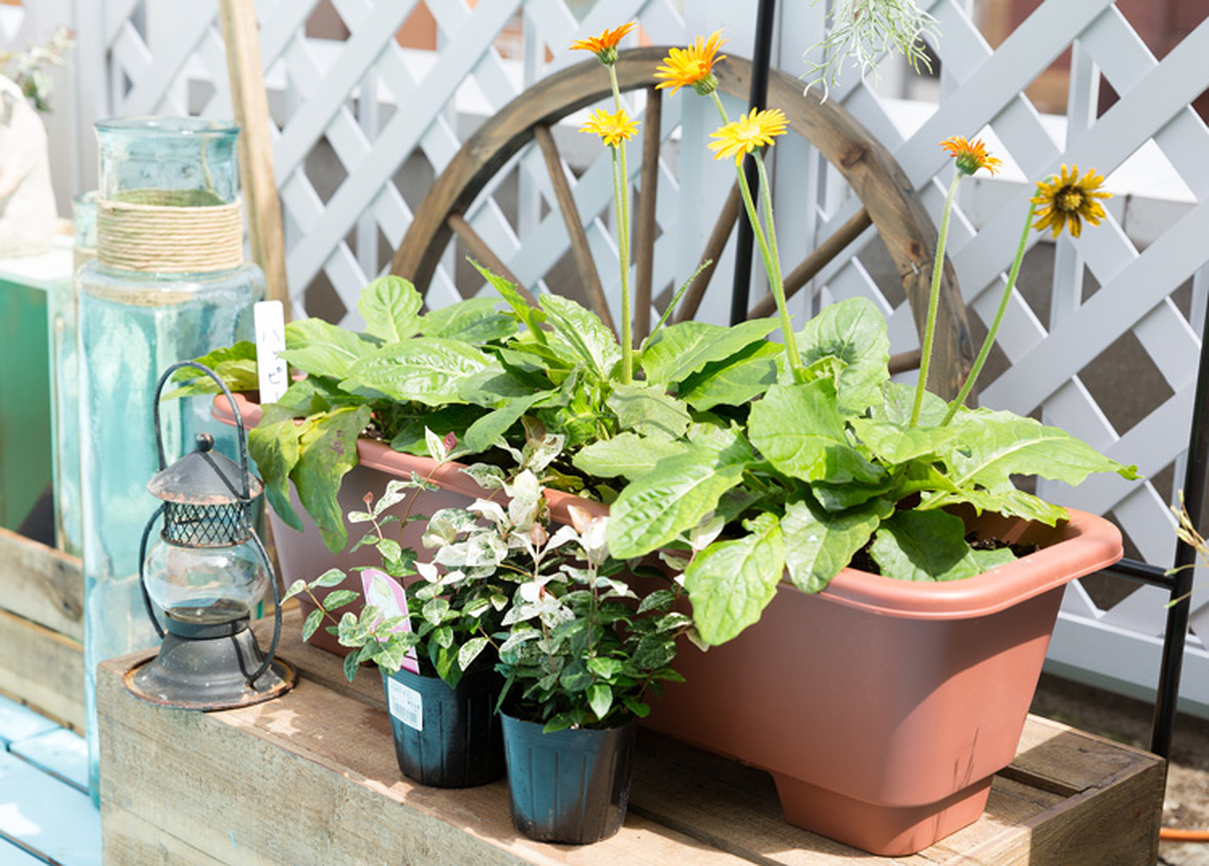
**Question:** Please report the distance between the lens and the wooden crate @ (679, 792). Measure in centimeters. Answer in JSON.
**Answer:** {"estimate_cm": 144.6}

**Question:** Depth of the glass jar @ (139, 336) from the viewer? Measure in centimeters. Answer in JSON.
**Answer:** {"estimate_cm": 185.1}

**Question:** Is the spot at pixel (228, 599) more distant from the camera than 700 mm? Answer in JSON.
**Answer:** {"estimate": true}

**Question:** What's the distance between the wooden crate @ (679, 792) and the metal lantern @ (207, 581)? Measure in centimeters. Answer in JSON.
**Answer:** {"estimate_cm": 40.6}

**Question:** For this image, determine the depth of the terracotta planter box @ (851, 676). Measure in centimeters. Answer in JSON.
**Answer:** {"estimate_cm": 131.1}

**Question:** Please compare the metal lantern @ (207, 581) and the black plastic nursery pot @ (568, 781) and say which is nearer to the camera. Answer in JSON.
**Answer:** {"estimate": "black plastic nursery pot"}

